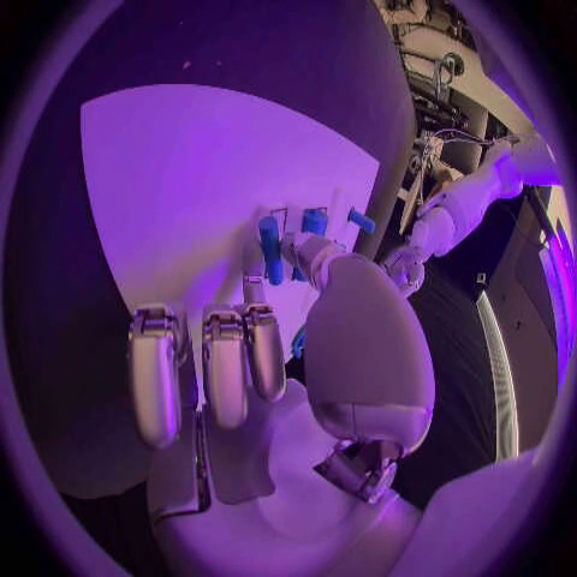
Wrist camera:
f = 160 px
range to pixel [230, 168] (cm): 9.4
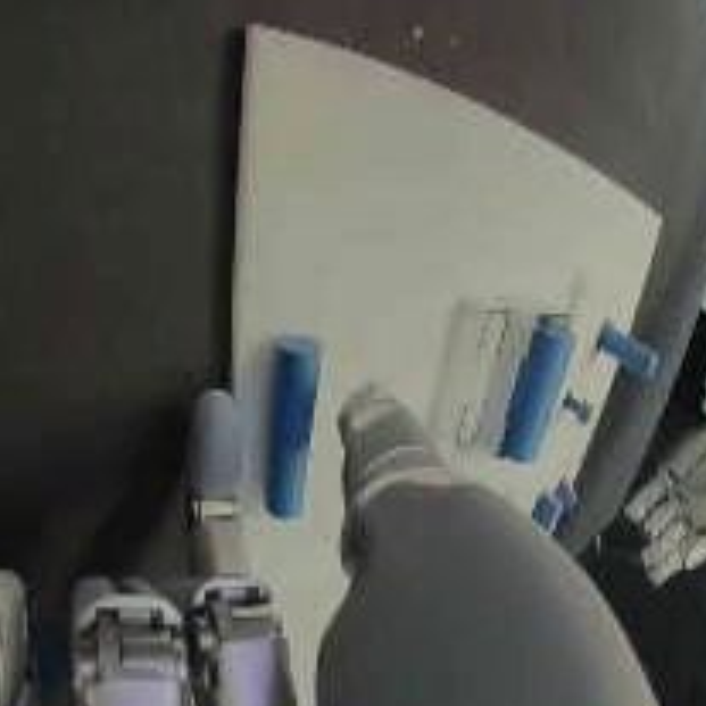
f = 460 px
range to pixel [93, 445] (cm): 11.8
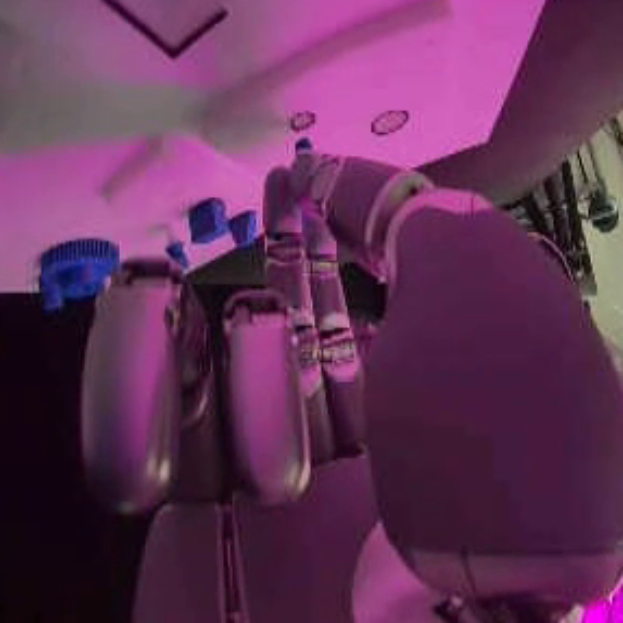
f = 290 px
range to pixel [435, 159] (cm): 22.4
